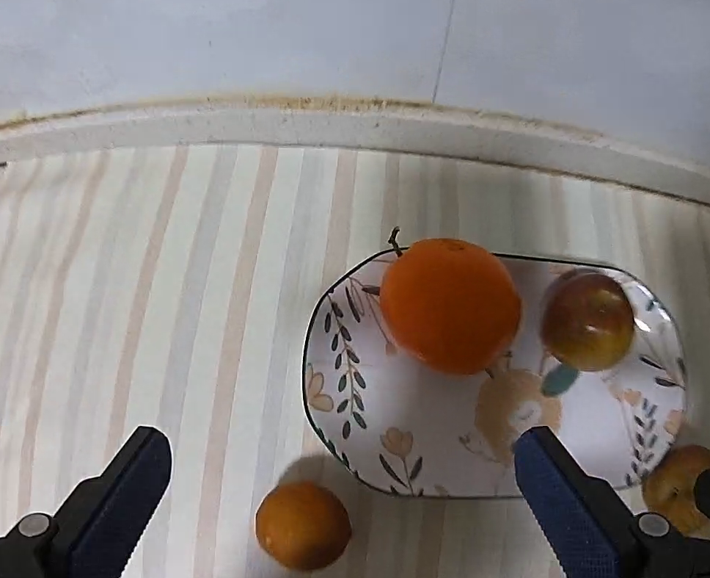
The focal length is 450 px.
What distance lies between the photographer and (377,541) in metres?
0.25

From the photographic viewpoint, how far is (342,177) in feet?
1.12

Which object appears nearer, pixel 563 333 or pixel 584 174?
pixel 563 333

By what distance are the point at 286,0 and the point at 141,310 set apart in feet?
0.77

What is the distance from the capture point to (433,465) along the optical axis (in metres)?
0.26

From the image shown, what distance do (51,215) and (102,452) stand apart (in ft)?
0.70

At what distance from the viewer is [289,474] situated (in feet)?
0.88

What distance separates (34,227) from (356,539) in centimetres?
36.8

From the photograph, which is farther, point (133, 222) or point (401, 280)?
point (133, 222)

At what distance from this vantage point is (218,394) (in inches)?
11.17

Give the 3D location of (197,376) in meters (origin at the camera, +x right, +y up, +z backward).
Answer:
(-0.106, -0.059, -0.288)

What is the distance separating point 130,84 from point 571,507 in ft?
1.22

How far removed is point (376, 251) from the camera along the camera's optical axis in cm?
32.0

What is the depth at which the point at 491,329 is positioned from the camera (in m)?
0.23

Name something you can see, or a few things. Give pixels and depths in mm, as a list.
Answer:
- red-green apple [588, 320]: 240 mm
- floral oval plate [433, 449]: 264 mm
- large orange [449, 304]: 227 mm
- small orange [302, 526]: 211 mm

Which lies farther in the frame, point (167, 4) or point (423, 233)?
point (423, 233)

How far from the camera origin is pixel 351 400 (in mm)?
273

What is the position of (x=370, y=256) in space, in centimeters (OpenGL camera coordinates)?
(1.0, 2.1, -28.8)
